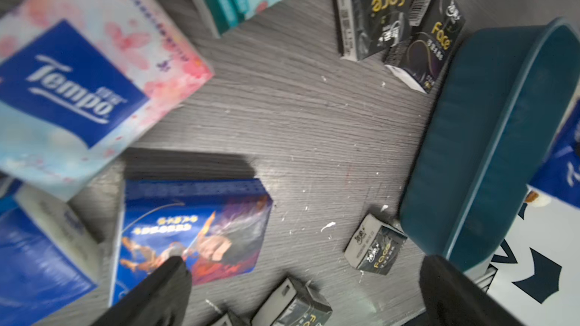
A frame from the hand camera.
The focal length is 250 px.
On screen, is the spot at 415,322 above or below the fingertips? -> below
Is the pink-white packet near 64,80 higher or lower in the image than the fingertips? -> higher
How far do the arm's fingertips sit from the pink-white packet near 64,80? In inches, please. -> 4
